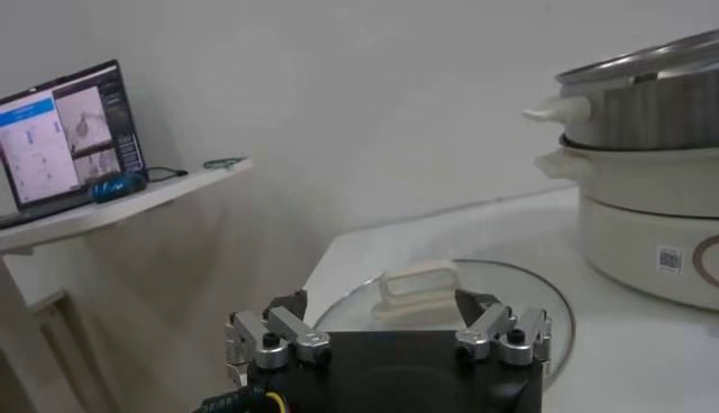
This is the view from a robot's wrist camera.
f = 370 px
Point (x=208, y=193) or point (x=80, y=222): which one is nearer the camera? Use a full sentence. Of point (x=80, y=222) and point (x=208, y=193), the one nearer the lens is point (x=80, y=222).
Estimate depth: the laptop at pixel (x=69, y=129). Use a full sentence. The camera sees the laptop at pixel (x=69, y=129) at a depth of 77.8 centimetres.
depth from camera for point (x=662, y=303)
Tell me briefly. Measured from the camera, point (x=662, y=303) is 33.8 centimetres away.
Is point (x=367, y=287) out past 120 centimetres from the camera? True or false? False
Estimate the distance from the camera to point (x=110, y=80). Tell me briefly. Measured from the camera, point (x=110, y=80) is 74.3 centimetres away.
How far away from the viewer does point (x=266, y=276) sit? Tell me briefly. The range from the camera to point (x=266, y=276) is 89.3 centimetres.
distance from point (x=662, y=303) to the laptop at pixel (x=69, y=129)? Use a full sentence. Measured point to point, point (x=662, y=303) and the laptop at pixel (x=69, y=129) are 103.7 centimetres apart.
